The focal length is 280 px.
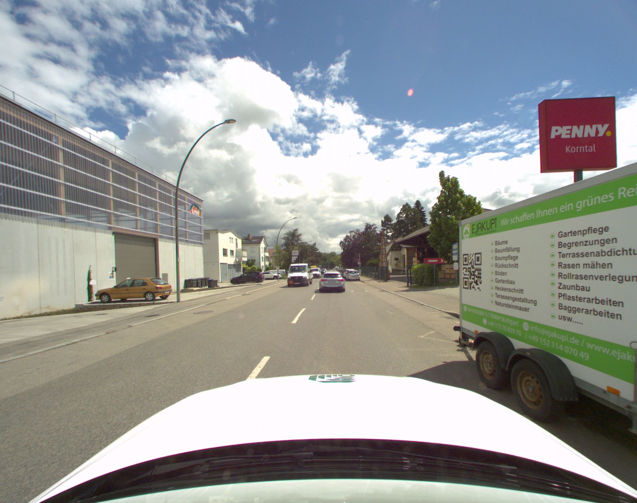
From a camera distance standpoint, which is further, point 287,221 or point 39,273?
point 287,221

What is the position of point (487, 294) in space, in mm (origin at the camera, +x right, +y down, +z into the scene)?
(2396, 595, 3872)

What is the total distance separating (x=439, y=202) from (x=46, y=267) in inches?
1068

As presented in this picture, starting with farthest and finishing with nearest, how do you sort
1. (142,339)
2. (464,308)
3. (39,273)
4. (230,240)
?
(230,240) > (39,273) > (142,339) > (464,308)

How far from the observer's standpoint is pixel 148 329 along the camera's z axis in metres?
8.51

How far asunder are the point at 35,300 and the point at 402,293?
22942mm

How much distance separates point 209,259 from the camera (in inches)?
2037

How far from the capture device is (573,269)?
250 centimetres

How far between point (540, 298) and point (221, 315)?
976cm

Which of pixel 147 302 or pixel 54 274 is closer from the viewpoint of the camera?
pixel 147 302

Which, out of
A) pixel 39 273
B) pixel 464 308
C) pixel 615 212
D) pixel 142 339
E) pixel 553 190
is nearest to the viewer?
pixel 615 212

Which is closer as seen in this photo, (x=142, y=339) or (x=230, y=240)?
(x=142, y=339)

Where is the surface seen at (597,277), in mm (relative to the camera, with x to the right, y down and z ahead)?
(2341, 216, 2273)

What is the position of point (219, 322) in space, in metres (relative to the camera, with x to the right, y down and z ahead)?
(-3.16, 2.24, 9.03)

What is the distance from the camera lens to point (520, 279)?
3201 millimetres

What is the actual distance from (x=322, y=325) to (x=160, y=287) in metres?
13.4

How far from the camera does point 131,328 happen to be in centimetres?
902

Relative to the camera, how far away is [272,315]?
9958 millimetres

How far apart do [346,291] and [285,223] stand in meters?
28.0

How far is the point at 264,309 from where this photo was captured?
11.5m

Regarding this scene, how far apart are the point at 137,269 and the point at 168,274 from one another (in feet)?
16.0

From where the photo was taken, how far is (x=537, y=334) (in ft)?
9.49

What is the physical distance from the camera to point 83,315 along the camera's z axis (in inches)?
515
